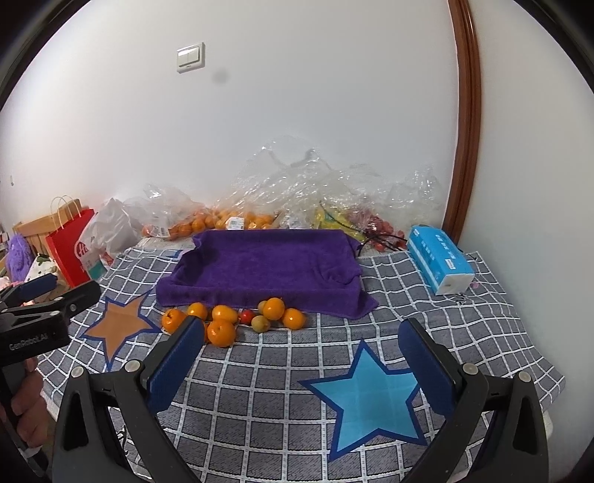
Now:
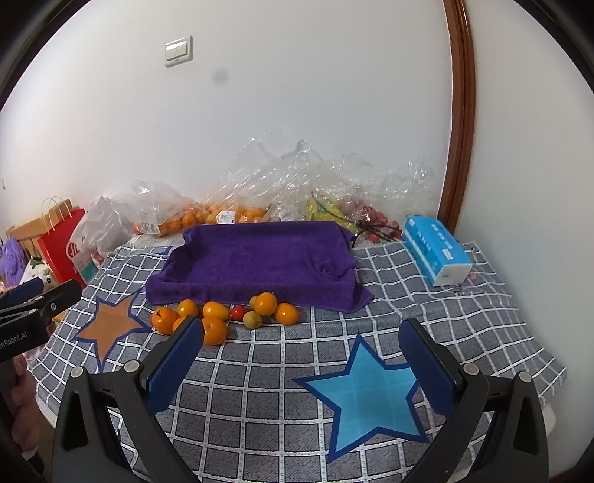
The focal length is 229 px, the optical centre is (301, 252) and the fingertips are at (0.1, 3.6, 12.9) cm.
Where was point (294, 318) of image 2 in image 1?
[300, 322]
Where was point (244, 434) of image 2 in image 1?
[249, 433]
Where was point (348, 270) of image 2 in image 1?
[353, 278]
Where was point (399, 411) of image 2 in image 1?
[399, 414]
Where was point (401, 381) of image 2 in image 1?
[402, 386]
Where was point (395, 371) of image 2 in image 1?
[396, 376]
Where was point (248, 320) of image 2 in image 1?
[256, 323]
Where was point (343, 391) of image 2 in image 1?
[346, 393]
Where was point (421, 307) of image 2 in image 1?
[423, 315]
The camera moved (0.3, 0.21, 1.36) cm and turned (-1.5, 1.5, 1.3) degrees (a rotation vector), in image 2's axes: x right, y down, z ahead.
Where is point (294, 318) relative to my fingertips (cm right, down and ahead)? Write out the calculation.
Same point in image 1: (300, 322)
Lens distortion: small
Corrected for the turn = (300, 322) rotated by (1.5, -1.5, -1.3) degrees = (296, 316)
Shift in x = 296 - 294 = 2 px, too small to triangulate
Depth by eye ≈ 31.2 cm
Right of the camera = (x - centre x) · depth / focal length = (294 - 301) · 31.2 / 229 = -1.0 cm
Down from the camera = (y - centre y) · depth / focal length = (318 - 252) · 31.2 / 229 = 9.0 cm
Offset = (right, down, depth) - fingertips = (-1.0, 9.0, 31.2) - (0.1, 3.6, 12.9) = (-1.1, 5.4, 18.3) cm
Between the fingers? no
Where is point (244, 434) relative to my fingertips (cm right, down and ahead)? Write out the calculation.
Same point in image 1: (249, 433)
Lens distortion: too large to triangulate
Depth by eye ≈ 18.5 cm
Right of the camera ≈ -6.2 cm
Down from the camera ≈ 19.8 cm
Offset = (right, down, depth) - fingertips = (-6.2, 19.8, 18.5) - (0.1, 3.6, 12.9) = (-6.3, 16.2, 5.6) cm
Between the fingers? no
